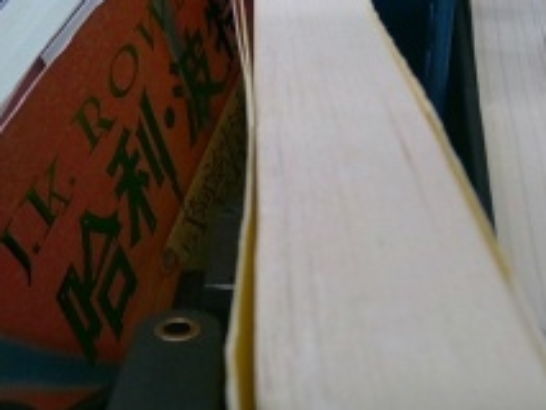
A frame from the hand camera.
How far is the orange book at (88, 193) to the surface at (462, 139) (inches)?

2.9

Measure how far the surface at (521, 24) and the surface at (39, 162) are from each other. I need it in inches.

4.4

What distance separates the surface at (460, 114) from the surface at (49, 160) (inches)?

3.1

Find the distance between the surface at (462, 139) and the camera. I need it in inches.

4.4

